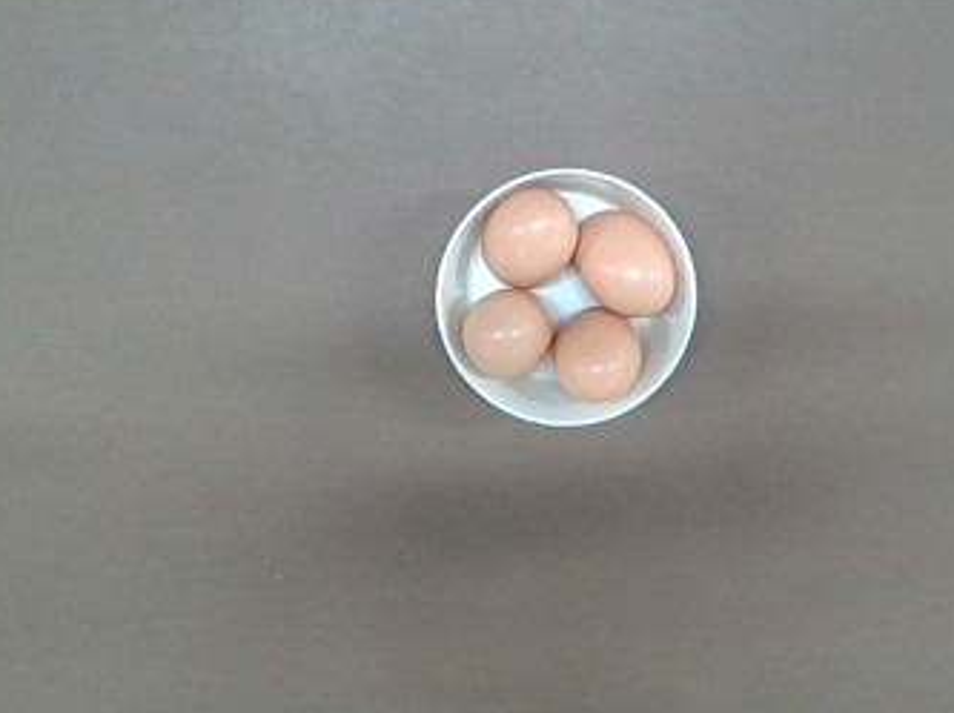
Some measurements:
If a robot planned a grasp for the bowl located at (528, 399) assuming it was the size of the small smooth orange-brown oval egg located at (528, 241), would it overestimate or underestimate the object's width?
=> underestimate
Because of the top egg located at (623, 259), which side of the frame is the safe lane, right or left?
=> left
